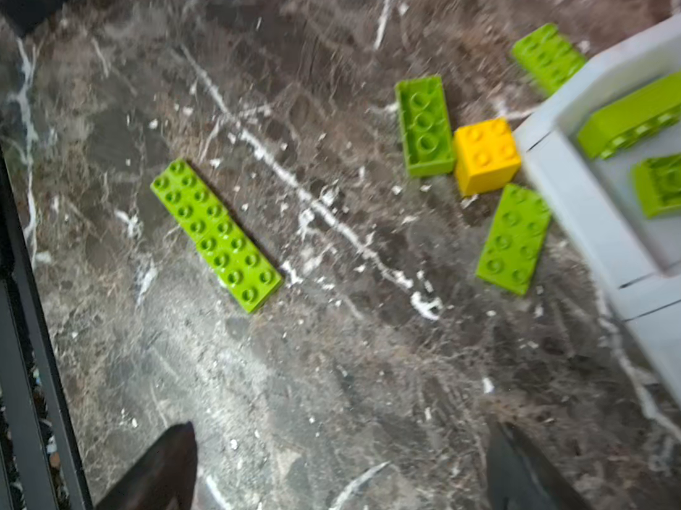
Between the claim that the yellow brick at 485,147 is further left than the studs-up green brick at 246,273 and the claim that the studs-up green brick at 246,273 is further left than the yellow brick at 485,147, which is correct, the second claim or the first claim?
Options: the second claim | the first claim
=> the second claim
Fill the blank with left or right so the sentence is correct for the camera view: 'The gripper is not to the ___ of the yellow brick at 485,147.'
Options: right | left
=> right
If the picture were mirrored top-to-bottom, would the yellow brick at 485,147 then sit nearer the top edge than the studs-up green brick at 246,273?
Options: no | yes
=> no
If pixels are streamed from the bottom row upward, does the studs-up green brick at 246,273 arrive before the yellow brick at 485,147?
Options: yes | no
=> yes
